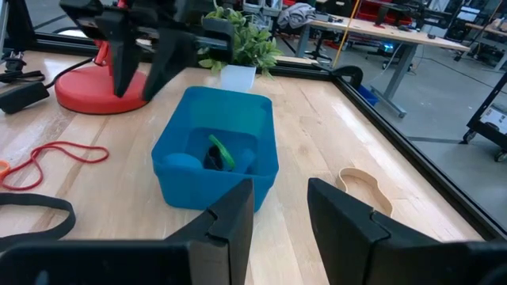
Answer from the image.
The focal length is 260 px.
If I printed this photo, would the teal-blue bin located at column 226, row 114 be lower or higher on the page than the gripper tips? higher
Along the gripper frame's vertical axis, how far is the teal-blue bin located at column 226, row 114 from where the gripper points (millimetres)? down by 42
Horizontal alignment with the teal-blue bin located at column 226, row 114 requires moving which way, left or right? left
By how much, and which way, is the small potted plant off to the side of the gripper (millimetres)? left by 9
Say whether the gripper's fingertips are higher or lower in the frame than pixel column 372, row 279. higher
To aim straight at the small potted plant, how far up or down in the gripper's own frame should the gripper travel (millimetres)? up by 52
